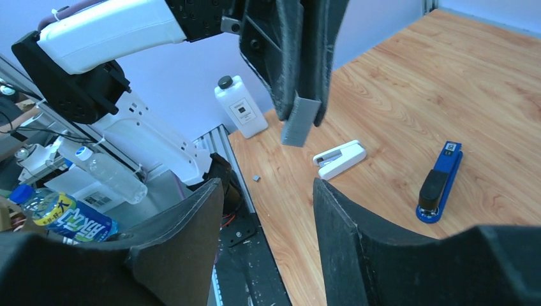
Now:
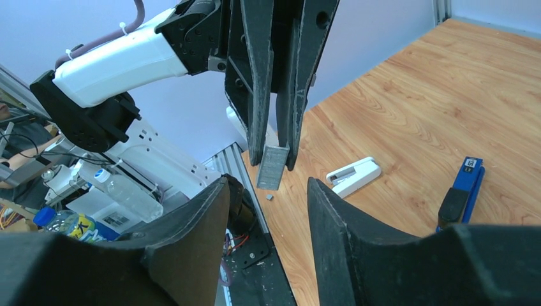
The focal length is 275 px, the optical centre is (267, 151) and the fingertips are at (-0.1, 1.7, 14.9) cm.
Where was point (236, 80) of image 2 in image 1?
[251, 41]
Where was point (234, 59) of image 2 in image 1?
[253, 18]
